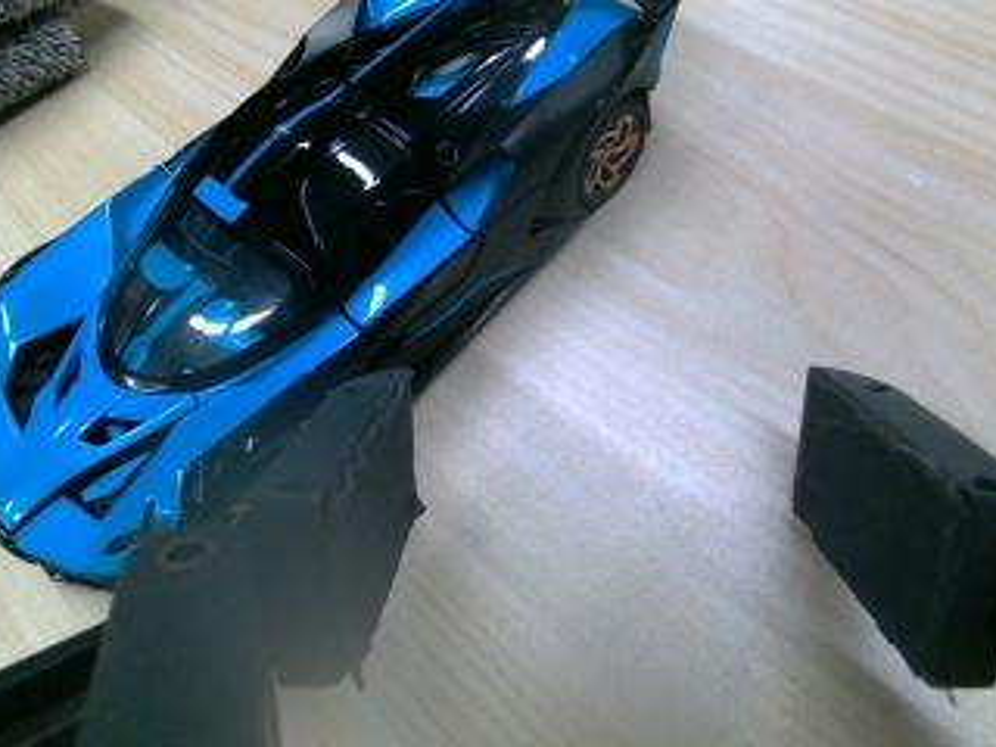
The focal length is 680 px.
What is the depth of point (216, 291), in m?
0.11
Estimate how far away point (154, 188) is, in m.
0.12
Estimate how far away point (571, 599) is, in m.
0.11
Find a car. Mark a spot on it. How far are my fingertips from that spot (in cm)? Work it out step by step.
Where the fingertips would meet: pixel (600, 412), depth ~ 11.2 cm
Car: pixel (306, 256), depth ~ 10.8 cm
Ahead = object depth - fingertip depth = 10.8 - 11.2 = -0.4 cm
Right of the fingertips ~ -4.7 cm
Down from the fingertips ~ -2.5 cm
Straight-line distance = sqrt(ahead**2 + right**2 + down**2) = sqrt((-0.4)**2 + (-4.7)**2 + (-2.5)**2) = 5.3 cm
